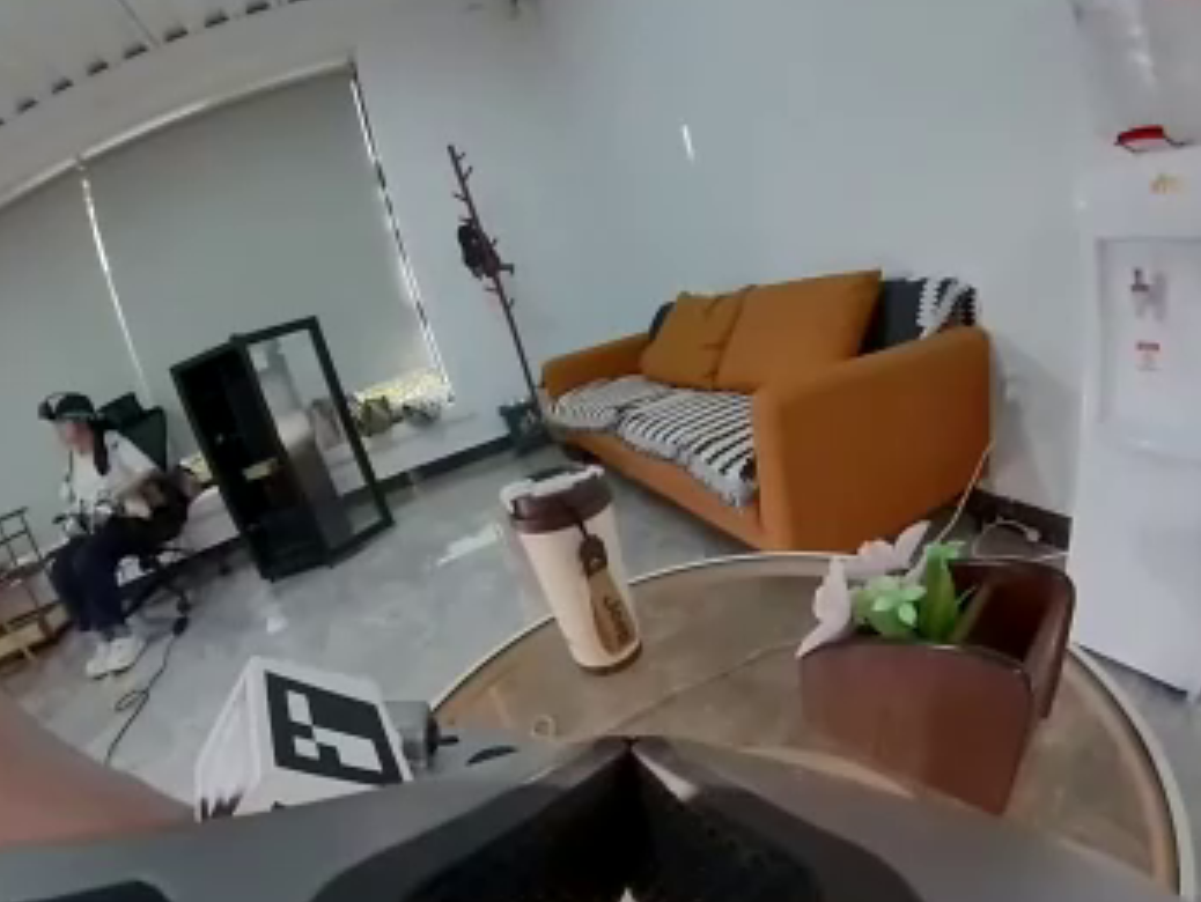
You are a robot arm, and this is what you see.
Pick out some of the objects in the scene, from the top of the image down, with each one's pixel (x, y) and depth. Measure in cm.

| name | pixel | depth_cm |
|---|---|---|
| coat rack | [480, 254] | 251.0 |
| orange cushion | [782, 331] | 144.5 |
| orange cushion | [695, 331] | 182.2 |
| striped blanket | [602, 404] | 193.4 |
| black trash bin | [525, 428] | 296.1 |
| black framed cabinet | [275, 431] | 193.0 |
| striped blanket | [709, 435] | 130.6 |
| orange sofa | [852, 452] | 101.2 |
| brown planter box | [959, 719] | 25.5 |
| white marker cube | [289, 733] | 14.9 |

